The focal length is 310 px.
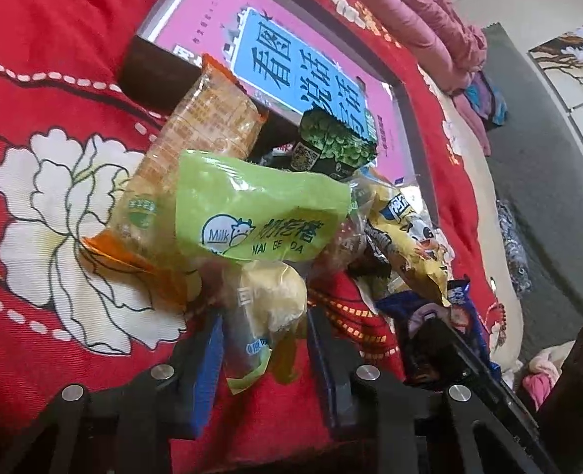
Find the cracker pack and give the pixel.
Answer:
[196, 144]

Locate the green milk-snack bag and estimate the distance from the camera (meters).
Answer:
(261, 212), 0.100 meters

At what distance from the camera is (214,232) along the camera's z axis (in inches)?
3.64

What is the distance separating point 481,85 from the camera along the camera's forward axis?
126.2 centimetres

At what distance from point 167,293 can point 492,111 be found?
1.78 meters

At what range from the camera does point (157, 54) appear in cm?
11.6

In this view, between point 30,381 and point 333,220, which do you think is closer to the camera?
point 30,381

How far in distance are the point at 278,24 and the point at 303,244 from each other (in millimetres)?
252

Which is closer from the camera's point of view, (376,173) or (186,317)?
(186,317)

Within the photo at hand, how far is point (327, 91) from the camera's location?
265mm

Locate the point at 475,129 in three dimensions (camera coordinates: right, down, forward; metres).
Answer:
(0.948, -0.542, 1.291)

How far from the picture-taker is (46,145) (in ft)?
0.30

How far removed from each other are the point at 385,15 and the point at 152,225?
0.81 metres

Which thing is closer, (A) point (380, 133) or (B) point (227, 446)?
(B) point (227, 446)

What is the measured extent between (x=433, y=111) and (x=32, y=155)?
610 mm

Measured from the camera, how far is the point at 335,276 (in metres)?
0.20

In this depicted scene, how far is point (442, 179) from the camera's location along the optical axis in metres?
0.41

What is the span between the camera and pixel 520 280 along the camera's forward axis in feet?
3.02

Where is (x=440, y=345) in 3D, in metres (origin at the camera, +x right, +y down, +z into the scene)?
(0.087, 0.062, 0.154)
